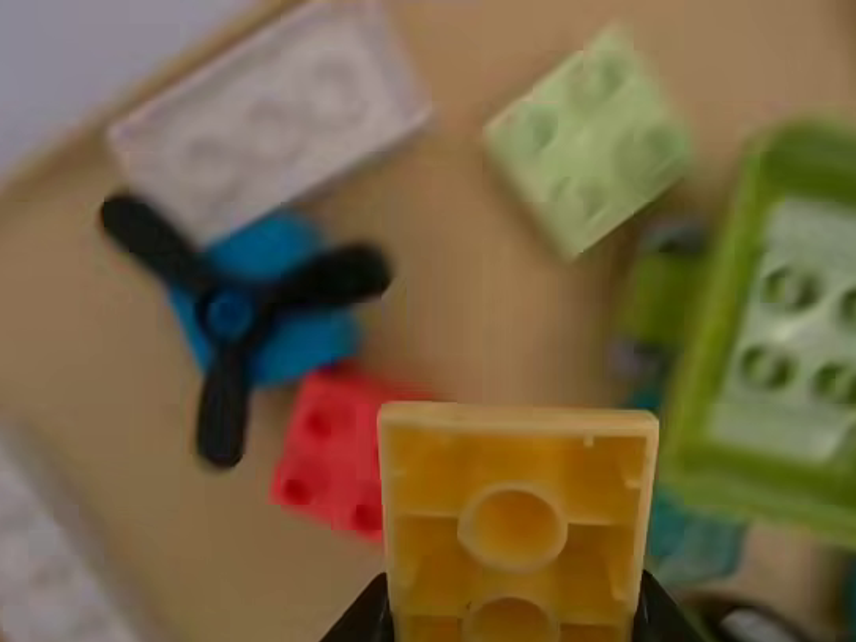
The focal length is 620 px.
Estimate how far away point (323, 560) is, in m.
0.164
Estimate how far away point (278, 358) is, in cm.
13.3
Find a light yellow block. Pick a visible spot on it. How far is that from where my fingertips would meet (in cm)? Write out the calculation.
Where the fingertips would meet: pixel (499, 608), depth ~ 9.5 cm
Light yellow block: pixel (519, 505), depth ~ 7.6 cm
Ahead = object depth - fingertip depth = 7.6 - 9.5 = -1.9 cm
Right of the fingertips ~ 0.2 cm
Down from the fingertips ~ -2.0 cm
Distance = sqrt(ahead**2 + right**2 + down**2) = sqrt((-1.9)**2 + 0.2**2 + (-2.0)**2) = 2.8 cm
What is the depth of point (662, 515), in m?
0.140
